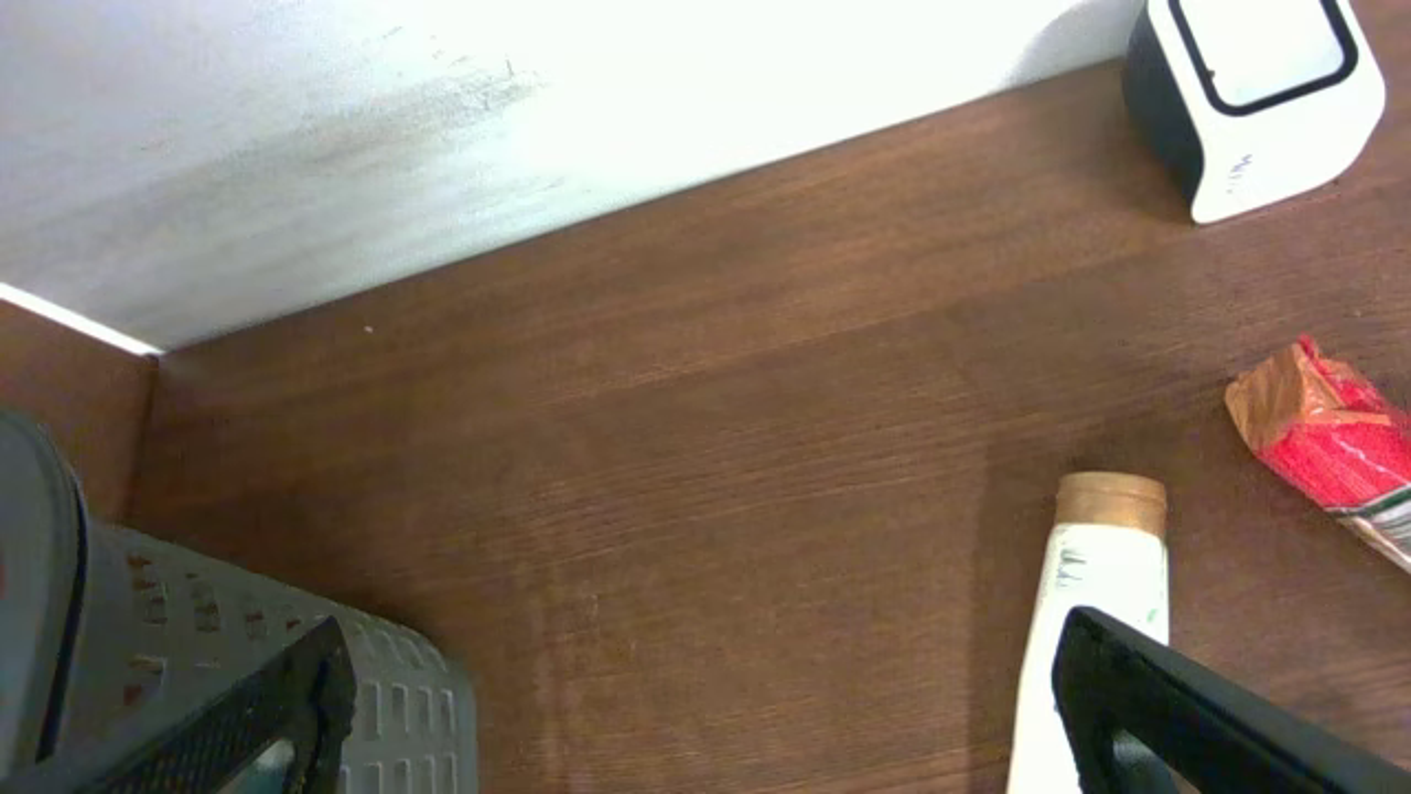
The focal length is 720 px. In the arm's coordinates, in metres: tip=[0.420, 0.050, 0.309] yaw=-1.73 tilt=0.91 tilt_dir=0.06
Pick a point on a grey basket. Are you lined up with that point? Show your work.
Grey basket: pixel (184, 618)
Going straight down, the gripper lands at: (863, 704)
Offset right in the picture ≈ -0.202 m
Offset up in the picture ≈ 0.019 m
Picture right, in the arm's axes = (cos(yaw), sin(yaw)) = (cos(-1.73), sin(-1.73)) = (-0.159, -0.987)
Picture up, in the arm's axes = (-sin(yaw), cos(yaw)) = (0.987, -0.159)
Move = offset right × picture right + offset up × picture up = -0.202 × (-0.159, -0.987) + 0.019 × (0.987, -0.159) = (0.051, 0.196) m
Target = tip + move = (0.420, 0.050) + (0.051, 0.196) = (0.471, 0.246) m
Distance to move = √(0.051² + 0.196²) = 0.203 m
Lined up (within 0.02 m)? 0.203 ≥ 0.02, so no
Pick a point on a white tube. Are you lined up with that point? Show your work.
White tube: pixel (1105, 561)
Going straight down, the gripper lands at: (863, 704)
Offset right in the picture ≈ 0.119 m
Offset up in the picture ≈ 0.062 m
Picture right, in the arm's axes = (cos(yaw), sin(yaw)) = (cos(-1.73), sin(-1.73)) = (-0.159, -0.987)
Picture up, in the arm's axes = (-sin(yaw), cos(yaw)) = (0.987, -0.159)
Move = offset right × picture right + offset up × picture up = 0.119 × (-0.159, -0.987) + 0.062 × (0.987, -0.159) = (0.042, -0.127) m
Target = tip + move = (0.420, 0.050) + (0.042, -0.127) = (0.462, -0.077) m
Distance to move = √(0.042² + (-0.127)²) = 0.134 m
Lined up (within 0.02 m)? 0.134 ≥ 0.02, so no
